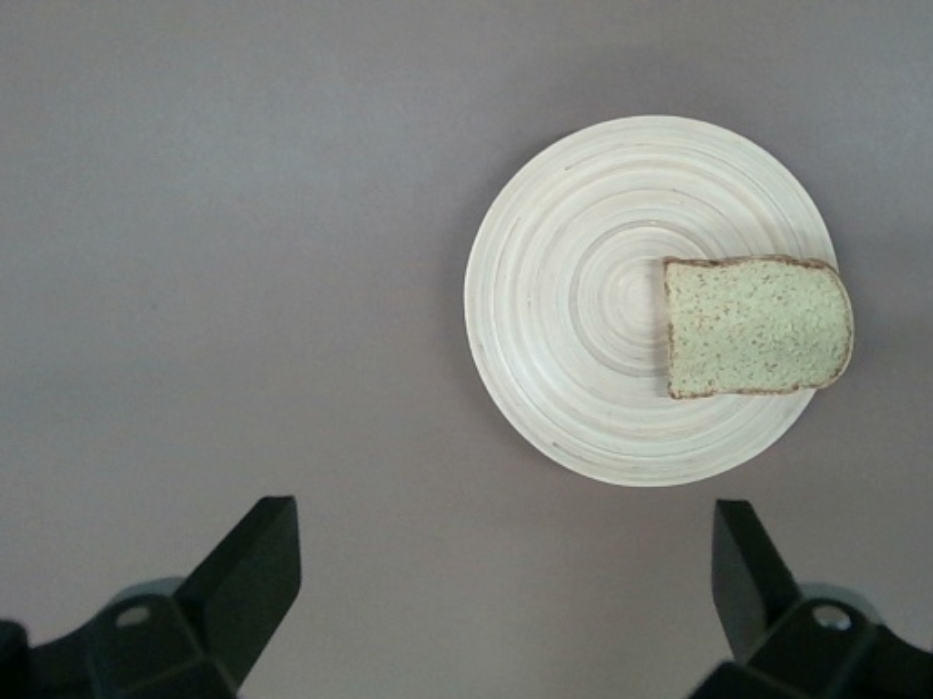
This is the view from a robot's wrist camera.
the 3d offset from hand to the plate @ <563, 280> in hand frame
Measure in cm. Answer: 2.1 centimeters to the right, 2.0 centimeters up and 43.1 centimeters forward
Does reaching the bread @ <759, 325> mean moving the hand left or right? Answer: Right
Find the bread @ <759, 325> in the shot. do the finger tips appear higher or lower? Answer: Lower
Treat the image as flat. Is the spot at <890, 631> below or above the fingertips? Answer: Below
